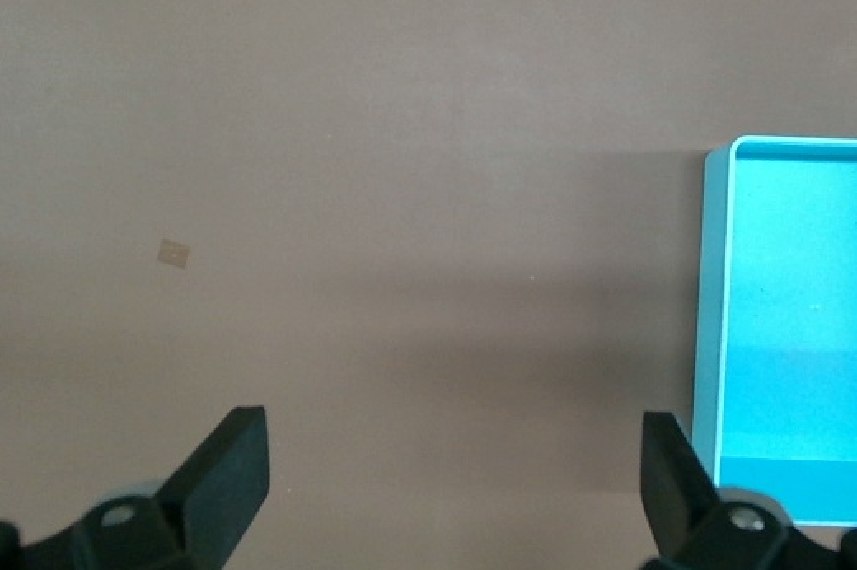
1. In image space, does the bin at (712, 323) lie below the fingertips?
No.
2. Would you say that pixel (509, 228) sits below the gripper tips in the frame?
No.
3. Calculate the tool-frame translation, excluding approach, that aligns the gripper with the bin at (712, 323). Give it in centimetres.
It's 19.8 centimetres to the right and 9.8 centimetres down in the gripper's frame.
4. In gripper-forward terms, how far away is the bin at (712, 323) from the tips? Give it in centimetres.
Around 38.3 centimetres forward.
